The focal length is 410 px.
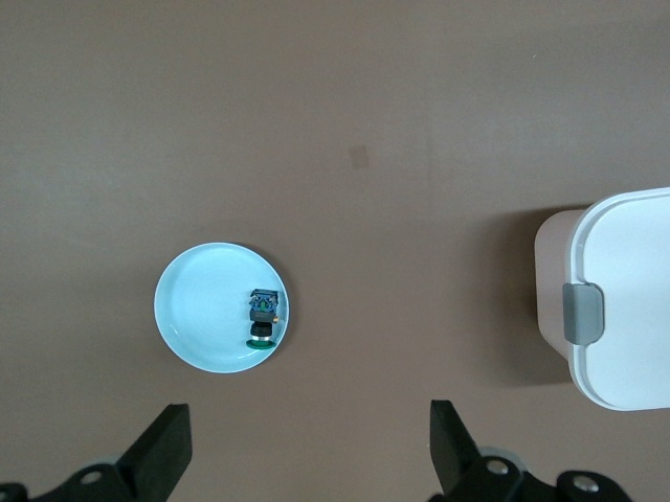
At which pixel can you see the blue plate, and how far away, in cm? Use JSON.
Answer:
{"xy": [194, 315], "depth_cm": 56.7}

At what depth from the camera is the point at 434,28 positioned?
520 mm

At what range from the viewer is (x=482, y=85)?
20.83 inches

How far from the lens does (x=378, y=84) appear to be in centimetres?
52.9

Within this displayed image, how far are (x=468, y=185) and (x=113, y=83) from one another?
1.607 ft

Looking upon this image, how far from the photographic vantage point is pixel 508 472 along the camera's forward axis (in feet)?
0.330

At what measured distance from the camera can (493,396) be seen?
0.587 metres

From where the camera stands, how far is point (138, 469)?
4.48 inches

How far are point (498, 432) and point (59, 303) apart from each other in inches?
26.03

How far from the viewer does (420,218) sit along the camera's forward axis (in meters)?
0.552

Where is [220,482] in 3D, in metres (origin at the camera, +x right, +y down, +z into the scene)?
(-0.177, 0.342, 0.606)

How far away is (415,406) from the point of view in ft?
1.932

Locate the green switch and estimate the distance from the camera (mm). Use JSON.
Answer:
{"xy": [264, 317], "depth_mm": 541}

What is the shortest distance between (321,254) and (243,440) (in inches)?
11.88

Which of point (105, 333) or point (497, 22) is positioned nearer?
point (497, 22)

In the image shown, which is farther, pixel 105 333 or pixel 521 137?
pixel 105 333

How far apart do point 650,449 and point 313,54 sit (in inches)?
29.23

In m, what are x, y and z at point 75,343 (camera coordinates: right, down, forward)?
(-0.376, 0.126, 0.577)
